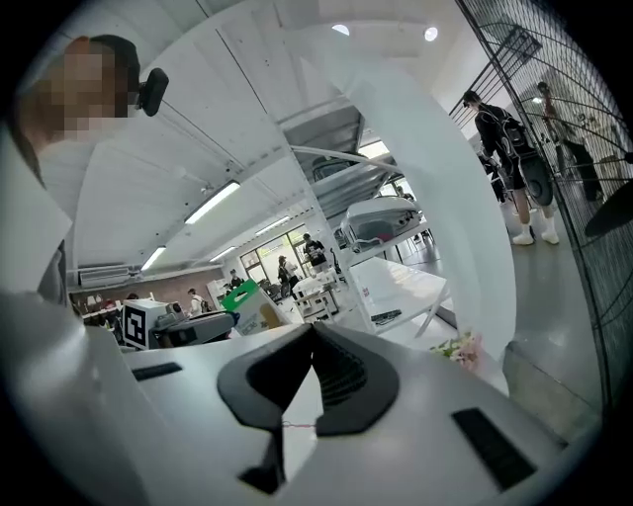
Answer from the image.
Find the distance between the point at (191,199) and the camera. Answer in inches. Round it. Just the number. 85
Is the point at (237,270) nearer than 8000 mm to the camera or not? yes
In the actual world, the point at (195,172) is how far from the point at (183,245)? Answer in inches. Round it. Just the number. 108
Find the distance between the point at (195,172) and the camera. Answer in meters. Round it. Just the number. 1.73
